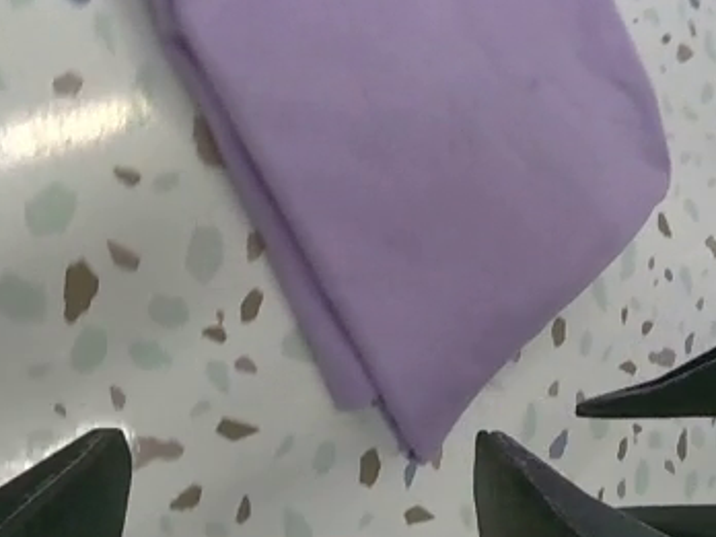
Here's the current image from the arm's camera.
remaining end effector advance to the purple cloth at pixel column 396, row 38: 246 mm
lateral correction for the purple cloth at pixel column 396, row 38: right
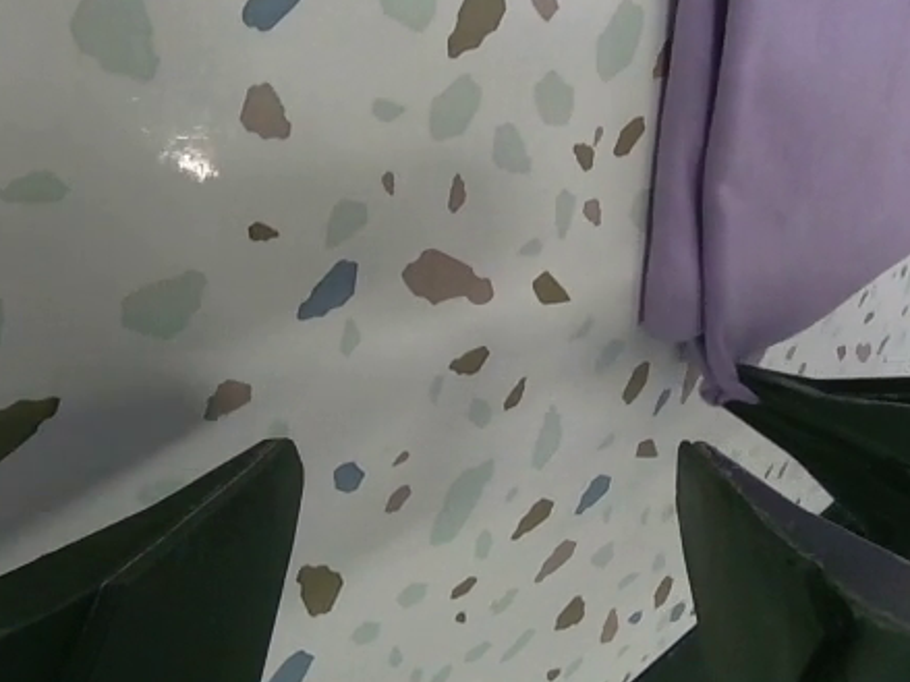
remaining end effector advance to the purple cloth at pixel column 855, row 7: 157 mm
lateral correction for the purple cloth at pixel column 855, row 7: right
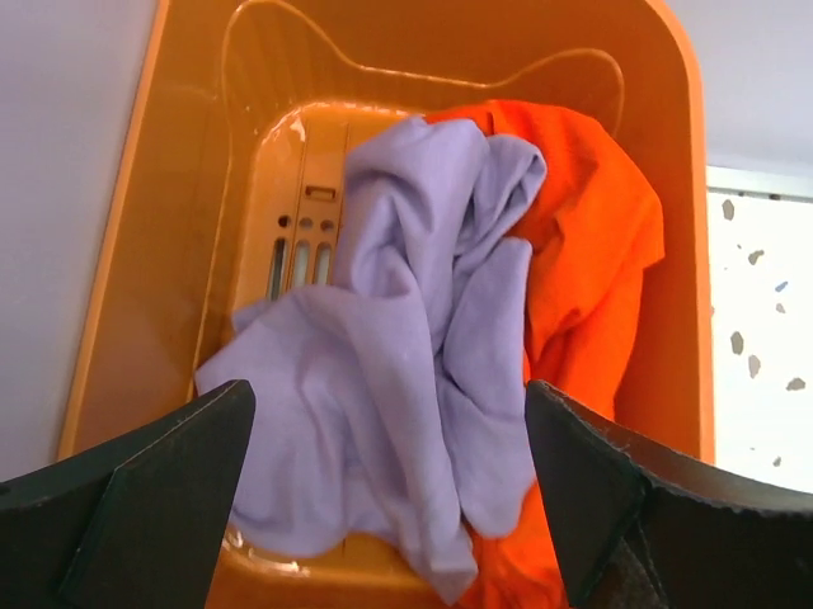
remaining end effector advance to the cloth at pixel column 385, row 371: 48 mm
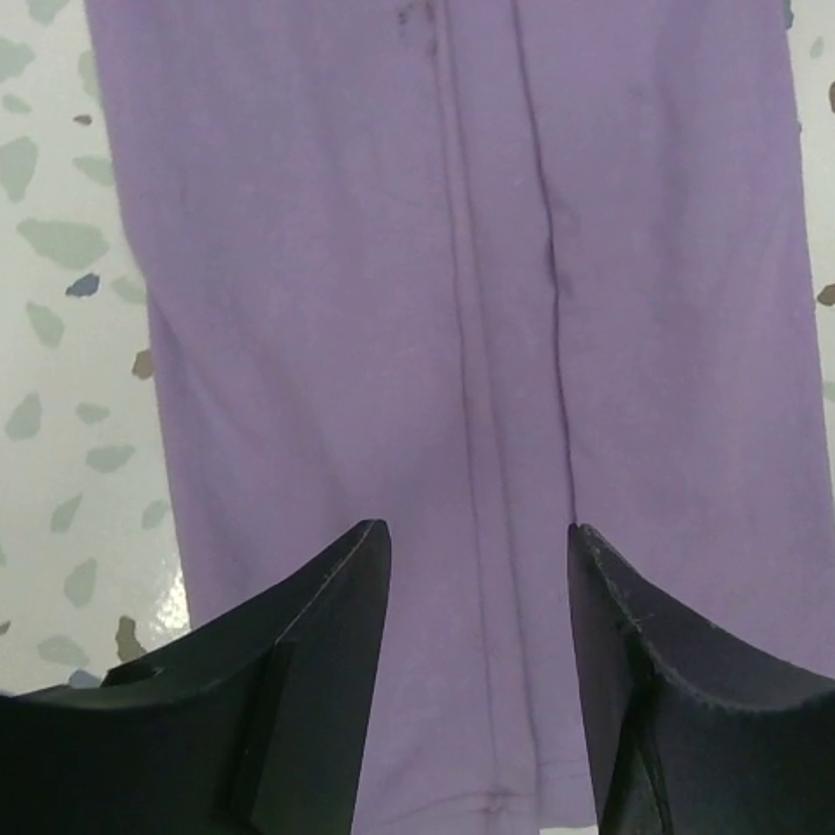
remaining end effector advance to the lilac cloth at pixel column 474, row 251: 128 mm
